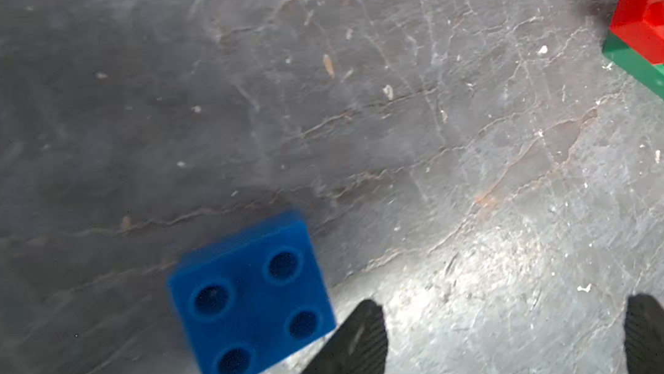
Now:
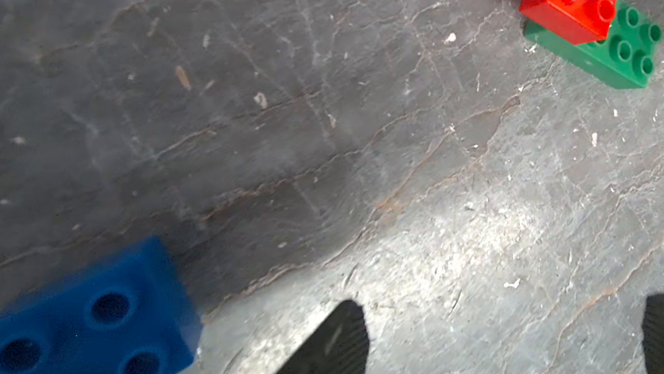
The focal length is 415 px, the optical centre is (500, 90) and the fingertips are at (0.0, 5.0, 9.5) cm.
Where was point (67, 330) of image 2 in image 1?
[247, 282]
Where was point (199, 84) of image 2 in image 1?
[340, 72]
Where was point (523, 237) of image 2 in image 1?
[595, 243]
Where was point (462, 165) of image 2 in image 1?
[547, 169]
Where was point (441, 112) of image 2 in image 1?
[532, 117]
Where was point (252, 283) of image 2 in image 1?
[370, 262]
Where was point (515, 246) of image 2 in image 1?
[588, 252]
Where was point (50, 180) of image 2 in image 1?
[218, 148]
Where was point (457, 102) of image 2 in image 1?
[546, 109]
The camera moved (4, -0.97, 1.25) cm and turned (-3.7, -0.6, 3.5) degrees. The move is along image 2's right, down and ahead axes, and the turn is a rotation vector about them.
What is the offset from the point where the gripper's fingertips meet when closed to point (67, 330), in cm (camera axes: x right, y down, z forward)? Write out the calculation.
Same point in image 1: (247, 282)
Lens distortion: small
Without the rotation = (247, 282) rotated by (3.7, 0.6, -3.5) degrees = (271, 264)
Disparity in x = 271 - 67 = 204 px
Pixels from centre = 271 - 500 = -229 px
Depth = (focal length * move right - pixels from centre * move ahead) / disparity = (415 * 4 - (-229) * 1.25) / 204 = (1660 - (-286.25)) / 204 = 1946.25 / 204 = 9.5 cm
Right of the camera ~ -9.9 cm
Down from the camera ~ 5.2 cm
From the fingertips = (right, down, depth) - fingertips = (-9.9, 5.2, 9.5) - (0.0, 5.0, 9.5) = (-9.9, 0.2, 0.0) cm
If I closed now, would that point be between the fingertips? no
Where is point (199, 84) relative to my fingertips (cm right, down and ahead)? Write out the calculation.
Same point in image 1: (340, 72)
Lens distortion: small
Without the rotation = (340, 72) rotated by (3.7, 0.6, -3.5) degrees = (343, 55)
Disparity in x = 343 - 199 = 144 px
Pixels from centre = 343 - 500 = -157 px
Depth = (focal length * move right - pixels from centre * move ahead) / disparity = (415 * 4 - (-157) * 1.25) / 144 = (1660 - (-196.25)) / 144 = 1856.25 / 144 = 12.9 cm
Right of the camera = (x - centre x) * depth / focal length = (199 - 500) * 12.9 / 415 = -9.4 cm
Down from the camera = (y - centre y) * depth / focal length = (84 - 90) * 12.9 / 415 = -0.2 cm
From the fingertips = (right, down, depth) - fingertips = (-9.4, -0.2, 12.9) - (0.0, 5.0, 9.5) = (-9.4, -5.2, 3.4) cm
If I closed now, would that point be between the fingertips? no
